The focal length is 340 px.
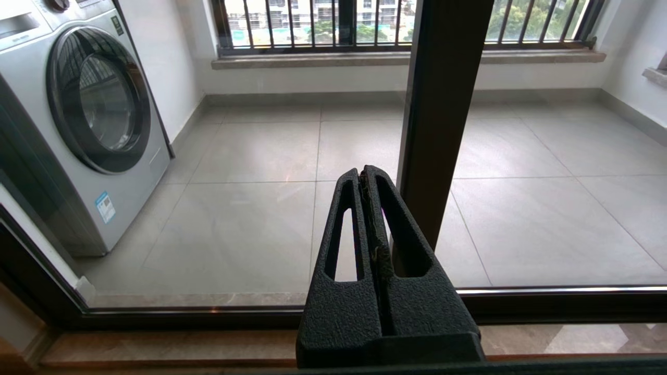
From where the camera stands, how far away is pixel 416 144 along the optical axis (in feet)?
2.086

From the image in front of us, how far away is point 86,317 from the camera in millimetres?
1041

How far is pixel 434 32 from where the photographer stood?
0.517 m

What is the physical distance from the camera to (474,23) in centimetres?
51.7

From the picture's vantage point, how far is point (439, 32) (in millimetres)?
516

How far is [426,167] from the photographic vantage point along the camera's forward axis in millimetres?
672

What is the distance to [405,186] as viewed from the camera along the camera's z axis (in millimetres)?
688
